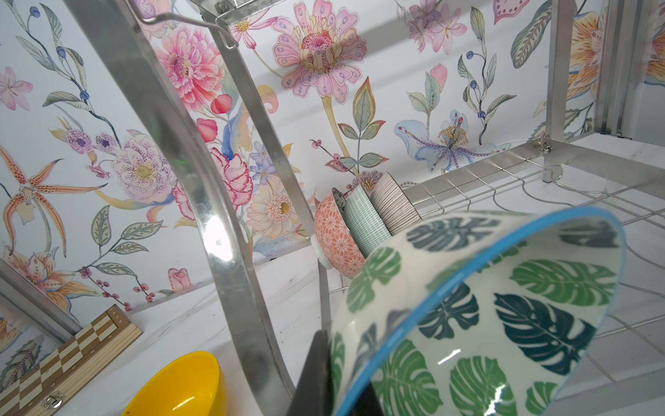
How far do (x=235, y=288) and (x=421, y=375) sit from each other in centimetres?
10.6

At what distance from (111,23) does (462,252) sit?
0.520ft

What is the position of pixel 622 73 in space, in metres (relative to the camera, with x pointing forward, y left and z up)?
(0.425, -0.503, 0.218)

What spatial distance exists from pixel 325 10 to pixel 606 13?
470 mm

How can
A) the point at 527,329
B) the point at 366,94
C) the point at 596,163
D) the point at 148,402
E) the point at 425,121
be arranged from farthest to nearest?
the point at 425,121, the point at 366,94, the point at 596,163, the point at 148,402, the point at 527,329

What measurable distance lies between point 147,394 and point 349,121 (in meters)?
0.451

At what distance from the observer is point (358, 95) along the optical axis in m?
0.445

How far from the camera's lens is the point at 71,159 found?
17.20 inches

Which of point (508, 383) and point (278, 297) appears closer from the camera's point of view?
point (508, 383)

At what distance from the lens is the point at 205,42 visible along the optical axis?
390mm

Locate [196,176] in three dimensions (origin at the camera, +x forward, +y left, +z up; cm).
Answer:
(13.3, 7.2, 1.6)

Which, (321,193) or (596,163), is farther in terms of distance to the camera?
(321,193)

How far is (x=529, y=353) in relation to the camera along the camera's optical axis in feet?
0.383

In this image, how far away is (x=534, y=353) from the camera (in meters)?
0.116

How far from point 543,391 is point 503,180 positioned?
31.3 cm

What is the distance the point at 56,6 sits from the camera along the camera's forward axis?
0.354 meters

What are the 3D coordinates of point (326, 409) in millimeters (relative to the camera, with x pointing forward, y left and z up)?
(65, 1, -49)

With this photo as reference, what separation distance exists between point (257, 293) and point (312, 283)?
0.875ft

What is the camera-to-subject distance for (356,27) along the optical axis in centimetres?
40.0

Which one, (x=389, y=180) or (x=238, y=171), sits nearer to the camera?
(x=389, y=180)

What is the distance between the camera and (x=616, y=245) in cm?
8.2

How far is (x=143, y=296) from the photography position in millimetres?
561

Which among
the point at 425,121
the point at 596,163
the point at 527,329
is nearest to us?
the point at 527,329
